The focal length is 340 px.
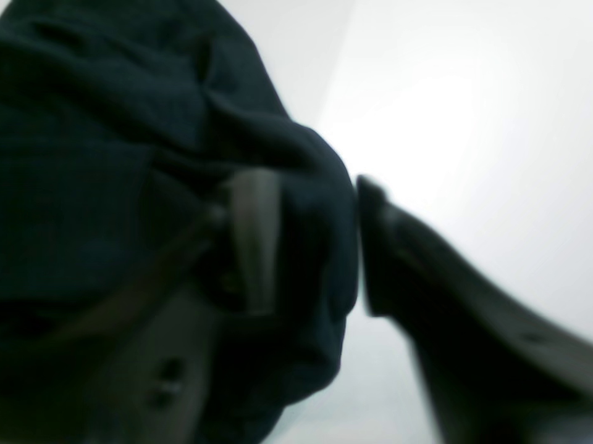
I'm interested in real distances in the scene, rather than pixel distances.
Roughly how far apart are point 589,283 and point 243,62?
33.7 cm

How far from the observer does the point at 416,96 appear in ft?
0.91

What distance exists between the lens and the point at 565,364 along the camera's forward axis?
1.82 inches

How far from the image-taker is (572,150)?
311 millimetres

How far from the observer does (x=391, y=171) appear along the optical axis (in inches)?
10.06

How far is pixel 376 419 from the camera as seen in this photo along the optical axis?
0.710 feet

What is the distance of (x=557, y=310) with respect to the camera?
0.27 metres

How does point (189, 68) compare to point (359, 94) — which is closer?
point (189, 68)

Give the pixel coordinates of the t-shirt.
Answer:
(73, 173)

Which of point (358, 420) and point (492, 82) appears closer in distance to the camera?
point (358, 420)

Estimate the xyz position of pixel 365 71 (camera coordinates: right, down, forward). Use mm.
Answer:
(56, -121, 269)

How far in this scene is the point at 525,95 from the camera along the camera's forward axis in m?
0.31

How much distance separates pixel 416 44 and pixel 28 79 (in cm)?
27.7

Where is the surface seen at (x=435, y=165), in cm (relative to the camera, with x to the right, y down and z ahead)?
(11.3, -4.6, 26.7)

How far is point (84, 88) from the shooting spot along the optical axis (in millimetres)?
172

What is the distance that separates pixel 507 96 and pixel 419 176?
5.29 inches

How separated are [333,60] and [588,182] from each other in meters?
0.27
